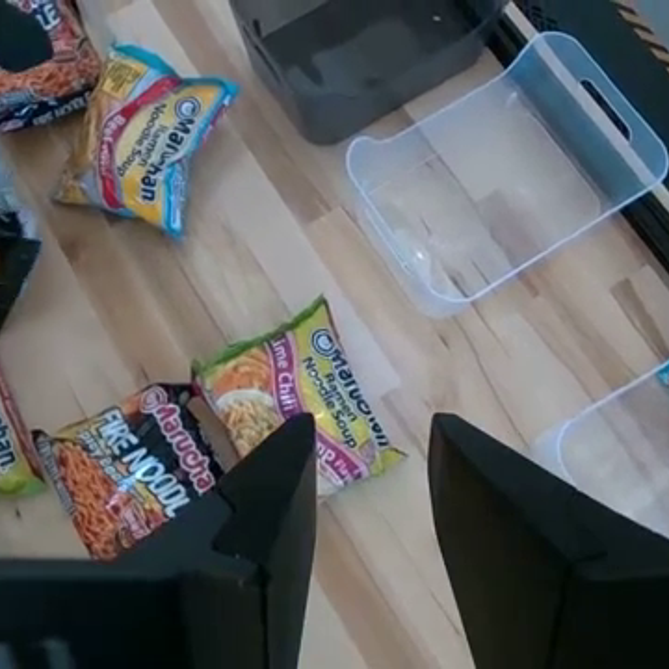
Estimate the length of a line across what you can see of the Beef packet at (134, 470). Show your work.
Physical span: about 10.4 cm
Edges: (63, 499), (207, 441)
Span in the image = sqrt((207 - 63)^2 + (499 - 441)^2) = 155 px
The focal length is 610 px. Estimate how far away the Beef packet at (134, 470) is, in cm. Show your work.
Depth = focal length * physical span / span in the image = 610 * 10.4 / 155 = 40.9 cm
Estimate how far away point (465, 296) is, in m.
0.48
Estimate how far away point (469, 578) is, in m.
0.09
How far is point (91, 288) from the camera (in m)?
0.48
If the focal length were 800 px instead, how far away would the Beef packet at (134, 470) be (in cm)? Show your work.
Depth = focal length * physical span / span in the image = 800 * 10.4 / 155 = 53.7 cm
